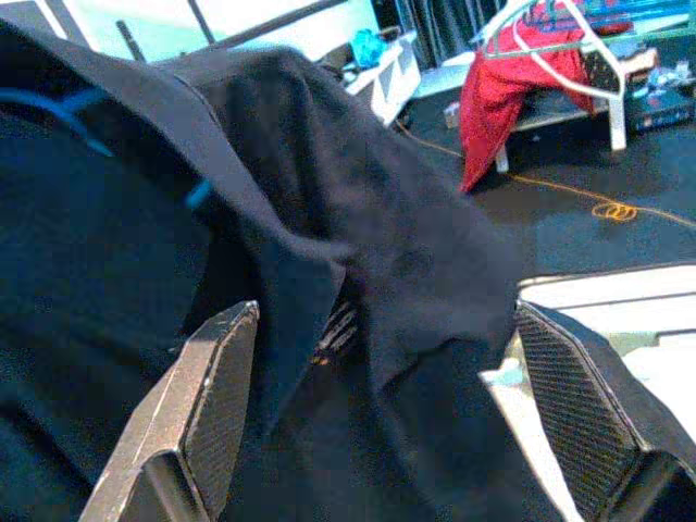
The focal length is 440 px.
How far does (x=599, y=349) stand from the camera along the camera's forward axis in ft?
0.282

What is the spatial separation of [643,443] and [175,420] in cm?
7.4

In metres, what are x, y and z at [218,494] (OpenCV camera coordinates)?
(-0.023, 0.041, 0.076)

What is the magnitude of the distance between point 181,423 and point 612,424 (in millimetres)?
70

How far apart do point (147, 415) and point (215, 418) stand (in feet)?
0.037

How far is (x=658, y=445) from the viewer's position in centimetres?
6.7

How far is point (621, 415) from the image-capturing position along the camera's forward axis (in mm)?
71

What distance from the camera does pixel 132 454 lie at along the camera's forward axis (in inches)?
2.72

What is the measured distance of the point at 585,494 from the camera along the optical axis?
3.08 inches

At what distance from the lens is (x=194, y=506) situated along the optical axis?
71 mm

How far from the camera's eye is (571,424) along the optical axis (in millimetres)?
84

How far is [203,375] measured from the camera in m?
0.080

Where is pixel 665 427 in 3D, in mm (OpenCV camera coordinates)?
(49, 27, 69)

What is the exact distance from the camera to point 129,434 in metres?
0.073

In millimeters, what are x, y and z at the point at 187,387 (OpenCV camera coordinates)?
(-28, 23, 77)

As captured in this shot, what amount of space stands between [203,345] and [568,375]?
7.3cm

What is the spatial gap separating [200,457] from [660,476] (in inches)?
2.82
